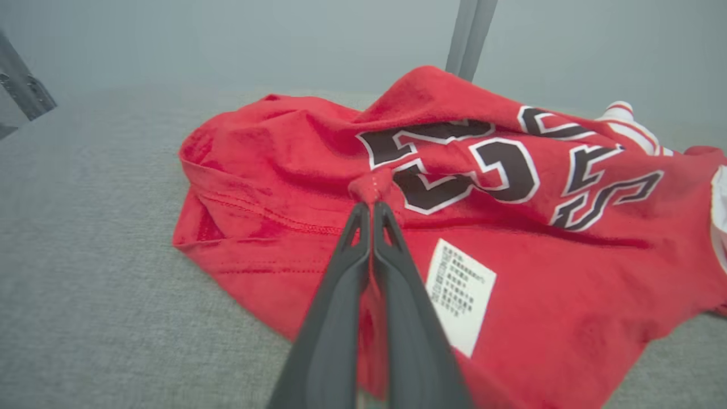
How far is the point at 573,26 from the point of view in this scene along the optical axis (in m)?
0.503

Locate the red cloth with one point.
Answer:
(372, 190)

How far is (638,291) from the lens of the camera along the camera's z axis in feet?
0.492

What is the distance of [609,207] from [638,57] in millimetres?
610

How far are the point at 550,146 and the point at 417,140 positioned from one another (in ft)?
0.248

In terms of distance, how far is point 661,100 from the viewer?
1.899ft

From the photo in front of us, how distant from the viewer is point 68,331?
5.01 inches

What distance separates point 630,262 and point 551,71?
555 millimetres

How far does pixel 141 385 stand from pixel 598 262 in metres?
0.251

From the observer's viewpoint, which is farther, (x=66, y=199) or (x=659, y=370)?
(x=66, y=199)

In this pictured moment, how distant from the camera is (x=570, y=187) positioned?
0.160 metres

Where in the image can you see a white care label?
(460,296)

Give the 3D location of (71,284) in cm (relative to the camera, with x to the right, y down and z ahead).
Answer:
(-16.0, 4.9, 14.3)

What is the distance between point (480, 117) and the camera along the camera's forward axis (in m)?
0.158

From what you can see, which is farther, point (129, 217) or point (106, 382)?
point (129, 217)

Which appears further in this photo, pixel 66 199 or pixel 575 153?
pixel 66 199

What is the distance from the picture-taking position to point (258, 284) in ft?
0.471

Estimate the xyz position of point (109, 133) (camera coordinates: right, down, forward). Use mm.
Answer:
(-236, -59, 249)

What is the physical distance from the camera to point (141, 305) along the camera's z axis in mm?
138
